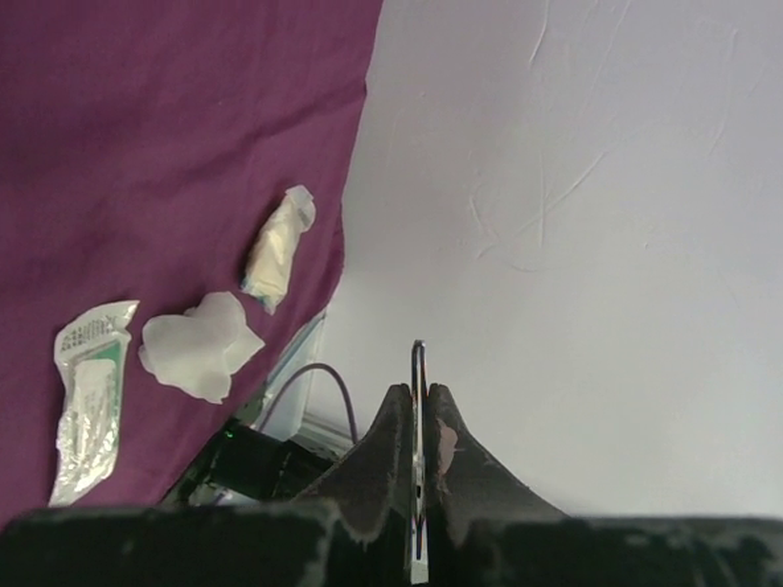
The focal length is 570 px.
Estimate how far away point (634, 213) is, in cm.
65.6
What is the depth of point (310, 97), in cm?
47.8
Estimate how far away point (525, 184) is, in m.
0.671
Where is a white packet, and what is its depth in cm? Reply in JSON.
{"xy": [295, 214], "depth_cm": 51.8}
